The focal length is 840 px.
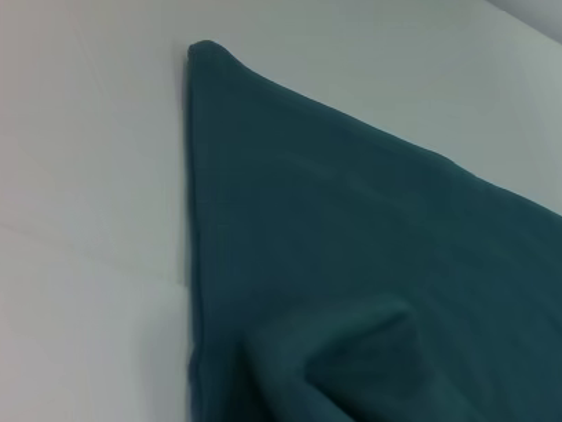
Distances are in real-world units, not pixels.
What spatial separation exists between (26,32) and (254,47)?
15.4 centimetres

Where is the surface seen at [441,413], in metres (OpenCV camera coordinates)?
(0.070, 0.088, 0.359)

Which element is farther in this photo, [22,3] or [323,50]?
[323,50]

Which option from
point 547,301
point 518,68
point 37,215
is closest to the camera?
point 37,215

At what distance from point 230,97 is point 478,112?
0.837ft

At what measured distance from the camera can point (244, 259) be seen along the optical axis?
364mm

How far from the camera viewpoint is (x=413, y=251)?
17.45 inches

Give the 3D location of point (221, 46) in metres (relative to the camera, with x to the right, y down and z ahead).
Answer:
(-0.034, -0.093, 0.483)

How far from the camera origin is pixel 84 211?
340 millimetres

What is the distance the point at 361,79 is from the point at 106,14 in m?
0.185

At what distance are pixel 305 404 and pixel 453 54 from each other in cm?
46.2

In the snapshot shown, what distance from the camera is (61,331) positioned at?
0.290 metres

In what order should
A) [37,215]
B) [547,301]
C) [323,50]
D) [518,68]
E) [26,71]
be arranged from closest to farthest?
[37,215] → [26,71] → [547,301] → [323,50] → [518,68]

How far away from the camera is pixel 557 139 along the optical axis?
690mm

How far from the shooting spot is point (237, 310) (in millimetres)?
338

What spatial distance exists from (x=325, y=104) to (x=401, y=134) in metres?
0.058

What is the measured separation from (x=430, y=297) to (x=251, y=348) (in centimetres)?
12.9

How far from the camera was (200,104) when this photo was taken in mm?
438

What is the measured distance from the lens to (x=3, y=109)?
0.360 metres

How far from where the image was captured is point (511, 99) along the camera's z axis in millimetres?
701

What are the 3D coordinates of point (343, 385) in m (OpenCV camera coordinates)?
(0.025, 0.071, 0.338)

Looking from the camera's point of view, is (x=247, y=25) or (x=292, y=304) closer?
(x=292, y=304)

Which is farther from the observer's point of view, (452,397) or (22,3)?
(22,3)
